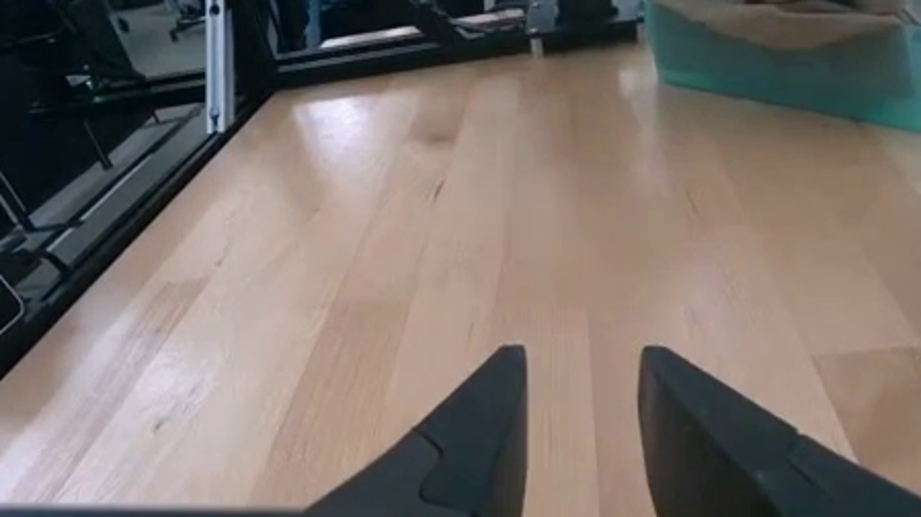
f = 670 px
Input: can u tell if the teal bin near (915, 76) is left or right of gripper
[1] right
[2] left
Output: 1
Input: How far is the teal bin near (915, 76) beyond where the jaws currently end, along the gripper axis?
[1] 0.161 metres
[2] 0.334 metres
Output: 2
